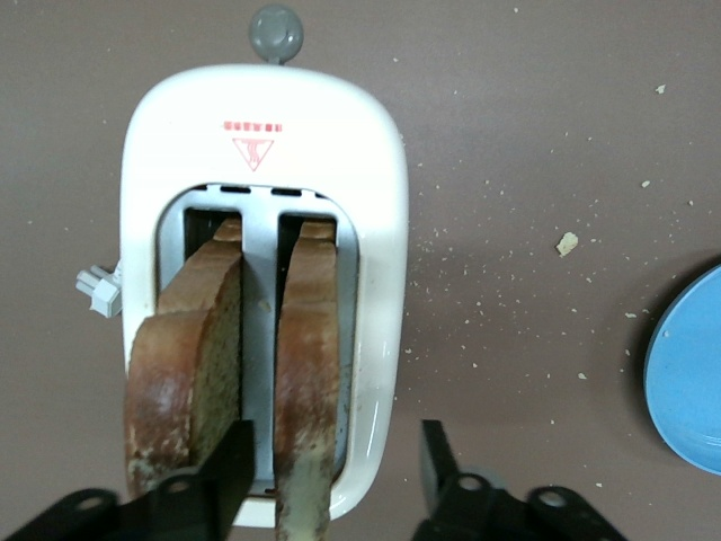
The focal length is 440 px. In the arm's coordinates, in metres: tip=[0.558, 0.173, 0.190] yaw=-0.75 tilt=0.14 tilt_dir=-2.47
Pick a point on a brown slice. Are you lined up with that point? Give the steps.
Brown slice: pixel (306, 365)
Spot straight below the gripper: (337, 440)
Error right in the picture ≈ -0.005 m
Error up in the picture ≈ 0.043 m
Picture right, in the arm's axes = (cos(yaw), sin(yaw)) = (cos(-0.75), sin(-0.75)) = (0.732, -0.682)
Picture up, in the arm's axes = (-sin(yaw), cos(yaw)) = (0.682, 0.732)
Move = error right * picture right + error up * picture up = -0.005 * (0.732, -0.682) + 0.043 * (0.682, 0.732) = (0.026, 0.035) m
Goal = tip + move = (0.558, 0.173) + (0.026, 0.035) = (0.584, 0.208) m
Distance to move = sqrt(0.026^2 + 0.035^2) = 0.044 m
Lined up (within 0.02 m)? 0.044 >= 0.02, so no
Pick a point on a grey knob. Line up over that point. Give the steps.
Grey knob: pixel (276, 28)
Spot straight below the gripper: (337, 440)
Error right in the picture ≈ -0.025 m
Error up in the picture ≈ 0.159 m
Picture right, in the arm's axes = (cos(yaw), sin(yaw)) = (cos(-0.75), sin(-0.75)) = (0.732, -0.682)
Picture up, in the arm's axes = (-sin(yaw), cos(yaw)) = (0.682, 0.732)
Move = error right * picture right + error up * picture up = -0.025 * (0.732, -0.682) + 0.159 * (0.682, 0.732) = (0.090, 0.133) m
Goal = tip + move = (0.558, 0.173) + (0.090, 0.133) = (0.648, 0.306) m
Distance to move = sqrt(0.090^2 + 0.133^2) = 0.161 m
Lined up before the move (within 0.02 m)? 0.161 >= 0.02, so no
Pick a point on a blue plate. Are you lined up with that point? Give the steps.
Blue plate: pixel (682, 380)
Spot straight below the gripper: (337, 440)
Error right in the picture ≈ 0.275 m
Error up in the picture ≈ -0.079 m (as if seen from straight overhead; perspective puts the point's pixel above the landing spot)
Picture right, in the arm's axes = (cos(yaw), sin(yaw)) = (cos(-0.75), sin(-0.75)) = (0.732, -0.682)
Picture up, in the arm's axes = (-sin(yaw), cos(yaw)) = (0.682, 0.732)
Move = error right * picture right + error up * picture up = 0.275 * (0.732, -0.682) + (-0.079) * (0.682, 0.732) = (0.147, -0.245) m
Goal = tip + move = (0.558, 0.173) + (0.147, -0.245) = (0.705, -0.072) m
Distance to move = sqrt(0.147^2 + (-0.245)^2) = 0.286 m
Lined up (within 0.02 m)? 0.286 >= 0.02, so no
